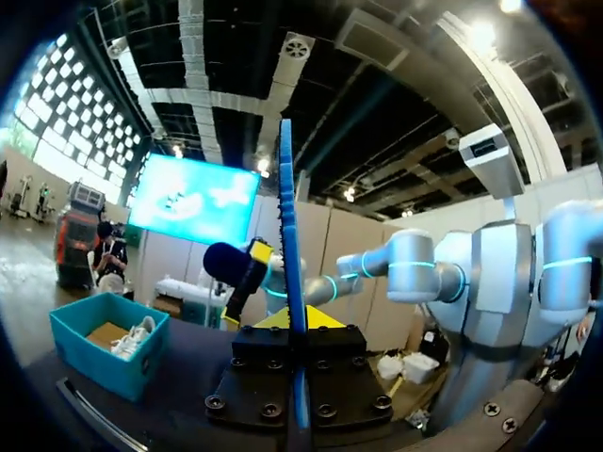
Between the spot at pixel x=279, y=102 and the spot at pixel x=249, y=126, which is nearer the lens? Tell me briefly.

The spot at pixel x=279, y=102.

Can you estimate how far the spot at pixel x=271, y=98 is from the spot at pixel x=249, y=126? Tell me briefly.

Around 1.54 m.

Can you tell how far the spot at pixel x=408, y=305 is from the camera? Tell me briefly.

Roughly 2.47 m.

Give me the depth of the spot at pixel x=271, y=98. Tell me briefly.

Its depth is about 4.43 m.

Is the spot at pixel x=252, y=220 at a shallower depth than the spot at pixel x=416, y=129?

yes

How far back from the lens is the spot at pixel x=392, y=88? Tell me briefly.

Estimated at 3.66 m.

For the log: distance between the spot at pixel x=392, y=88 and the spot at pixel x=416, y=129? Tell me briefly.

About 1.46 m.

